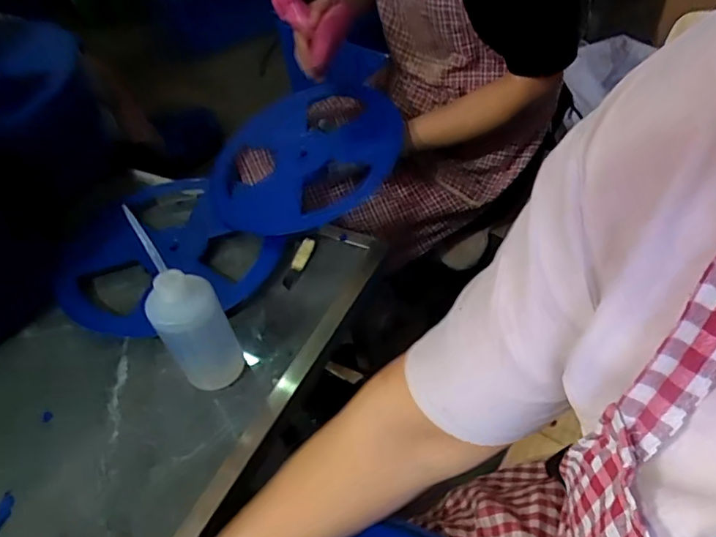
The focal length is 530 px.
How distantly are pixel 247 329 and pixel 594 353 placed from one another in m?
0.543

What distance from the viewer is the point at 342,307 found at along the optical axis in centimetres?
73.0

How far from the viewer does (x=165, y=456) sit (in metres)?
0.597

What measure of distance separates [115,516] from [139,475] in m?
0.044

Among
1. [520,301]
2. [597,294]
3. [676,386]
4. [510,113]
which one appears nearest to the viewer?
[676,386]

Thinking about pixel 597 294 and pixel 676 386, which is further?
pixel 597 294

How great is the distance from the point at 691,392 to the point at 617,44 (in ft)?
4.833

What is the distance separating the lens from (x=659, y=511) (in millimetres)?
190

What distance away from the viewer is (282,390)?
2.085 ft

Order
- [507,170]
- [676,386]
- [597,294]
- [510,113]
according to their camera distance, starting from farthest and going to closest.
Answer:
[507,170], [510,113], [597,294], [676,386]

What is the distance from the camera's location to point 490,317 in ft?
0.870

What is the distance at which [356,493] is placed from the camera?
336 millimetres

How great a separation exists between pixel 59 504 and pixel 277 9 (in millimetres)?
725

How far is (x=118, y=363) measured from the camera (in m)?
0.698

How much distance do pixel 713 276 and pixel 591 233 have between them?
53mm

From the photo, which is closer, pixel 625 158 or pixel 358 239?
pixel 625 158

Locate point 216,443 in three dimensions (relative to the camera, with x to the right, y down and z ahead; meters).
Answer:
(-0.158, 0.198, 0.603)

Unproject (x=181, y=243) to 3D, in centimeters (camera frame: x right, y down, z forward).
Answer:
(-26.4, -3.6, 82.9)

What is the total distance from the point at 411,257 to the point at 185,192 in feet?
1.351

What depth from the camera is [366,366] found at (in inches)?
39.41

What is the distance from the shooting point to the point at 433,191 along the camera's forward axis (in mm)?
907

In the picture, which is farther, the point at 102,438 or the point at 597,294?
the point at 102,438

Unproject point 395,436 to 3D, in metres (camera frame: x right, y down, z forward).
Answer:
(0.024, 0.105, 0.324)
